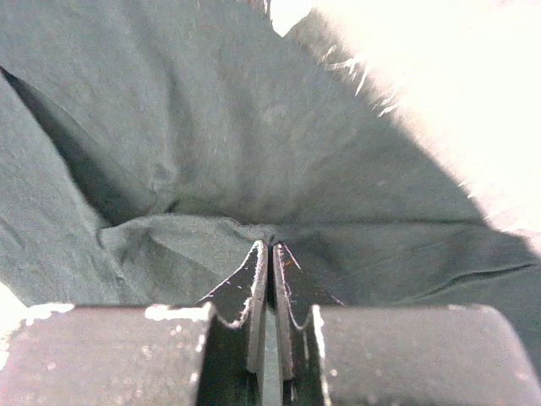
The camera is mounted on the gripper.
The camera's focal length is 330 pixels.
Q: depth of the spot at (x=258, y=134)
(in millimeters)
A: 189 mm.
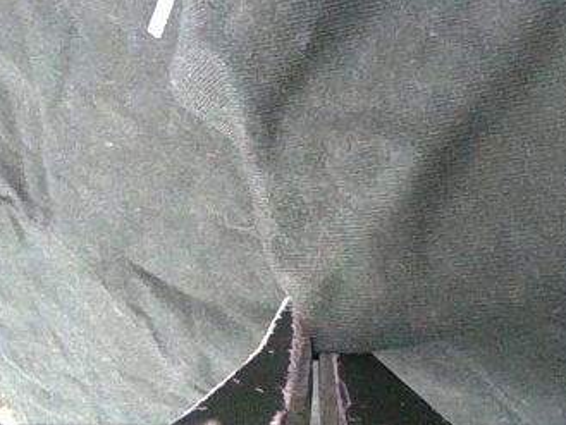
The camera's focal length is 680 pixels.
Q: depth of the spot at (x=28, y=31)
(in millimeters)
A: 199 mm.
